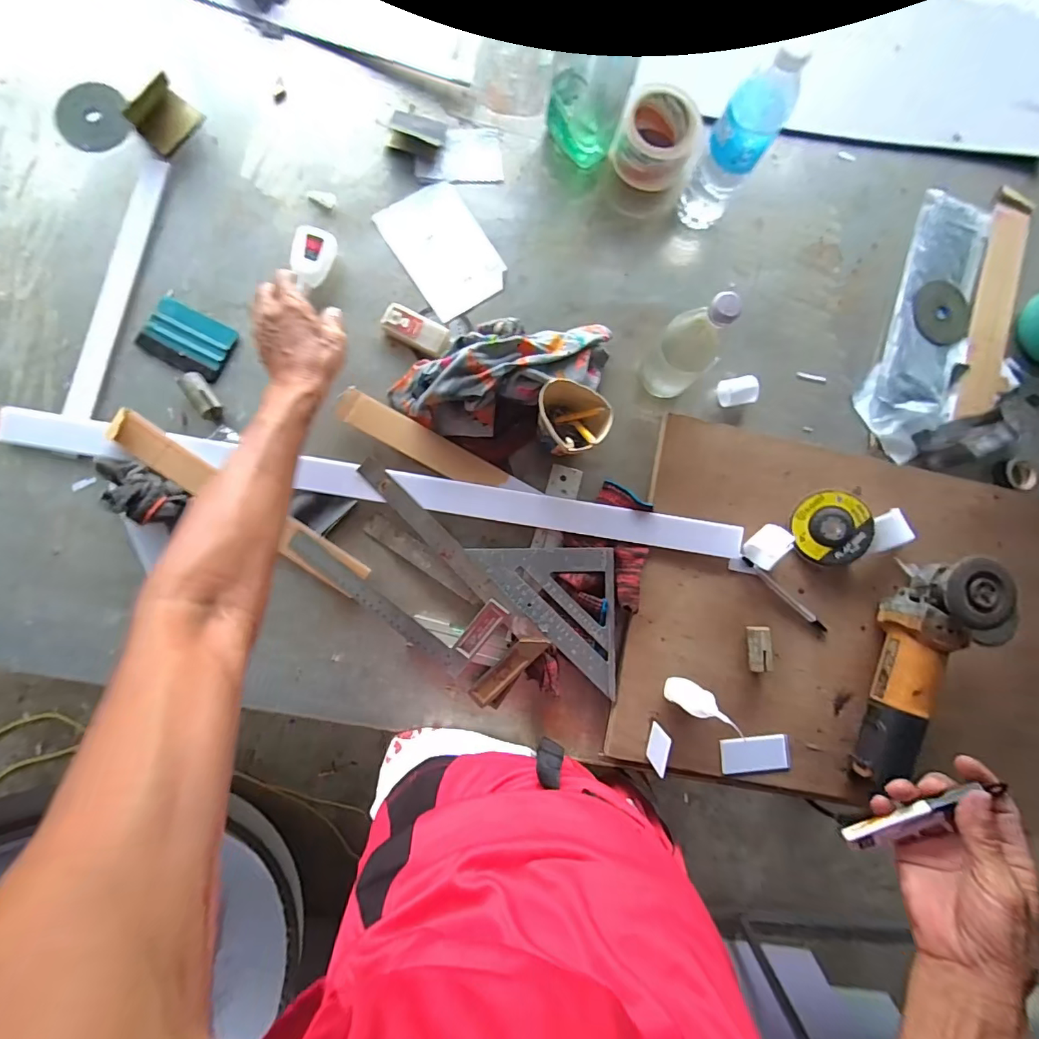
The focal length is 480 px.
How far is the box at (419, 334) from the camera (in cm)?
59.3
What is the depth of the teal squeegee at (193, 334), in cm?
57.0
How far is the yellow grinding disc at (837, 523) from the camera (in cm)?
58.6
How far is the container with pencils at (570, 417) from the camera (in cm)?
56.0
